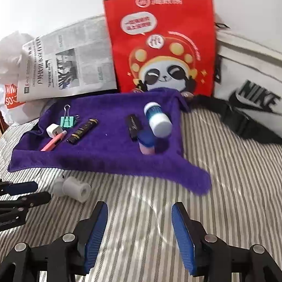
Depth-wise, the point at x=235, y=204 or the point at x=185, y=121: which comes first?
point at x=235, y=204
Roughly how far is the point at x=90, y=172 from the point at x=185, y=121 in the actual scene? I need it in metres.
0.209
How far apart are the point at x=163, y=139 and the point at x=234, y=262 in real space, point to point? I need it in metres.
0.241
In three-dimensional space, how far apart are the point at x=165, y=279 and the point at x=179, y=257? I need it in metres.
0.030
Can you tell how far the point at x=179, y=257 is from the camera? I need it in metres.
0.144
